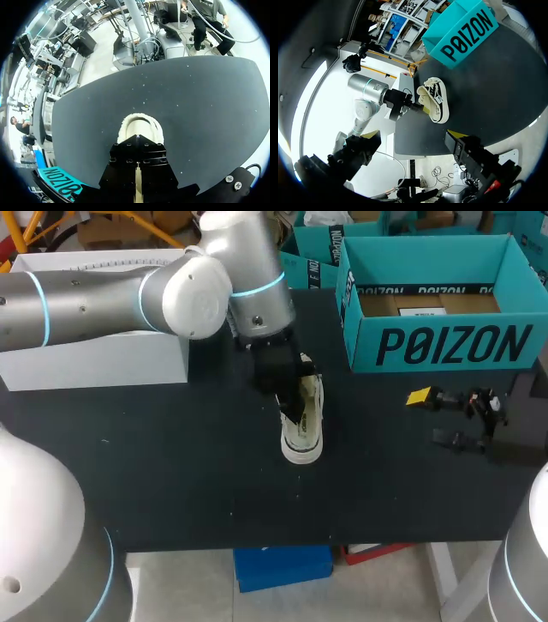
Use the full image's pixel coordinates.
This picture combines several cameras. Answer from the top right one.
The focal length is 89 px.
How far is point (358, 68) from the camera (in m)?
1.315
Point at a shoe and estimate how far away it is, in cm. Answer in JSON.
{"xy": [437, 100], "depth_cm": 37.2}
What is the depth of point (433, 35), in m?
0.476
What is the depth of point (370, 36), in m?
2.347
